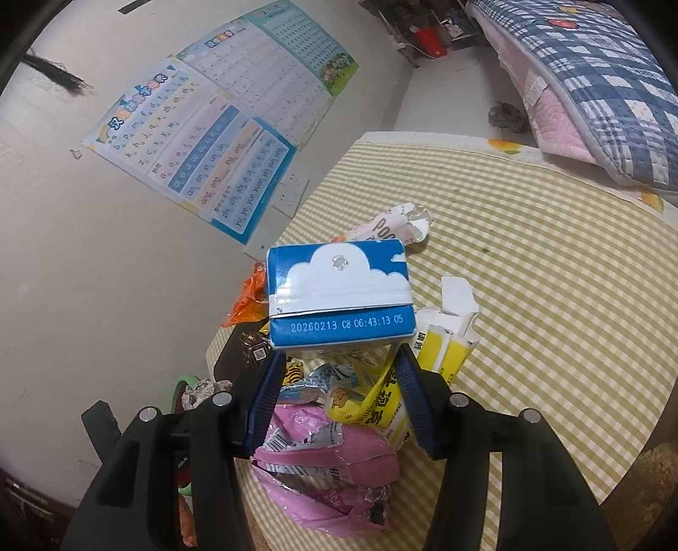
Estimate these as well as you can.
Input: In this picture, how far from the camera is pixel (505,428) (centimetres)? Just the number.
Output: 6.2
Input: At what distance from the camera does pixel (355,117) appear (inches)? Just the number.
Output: 40.2
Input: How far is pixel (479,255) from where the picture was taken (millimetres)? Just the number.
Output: 201
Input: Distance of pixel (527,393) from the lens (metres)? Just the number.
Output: 0.133
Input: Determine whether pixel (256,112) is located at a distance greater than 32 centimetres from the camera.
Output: Yes.
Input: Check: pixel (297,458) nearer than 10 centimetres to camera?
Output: No.
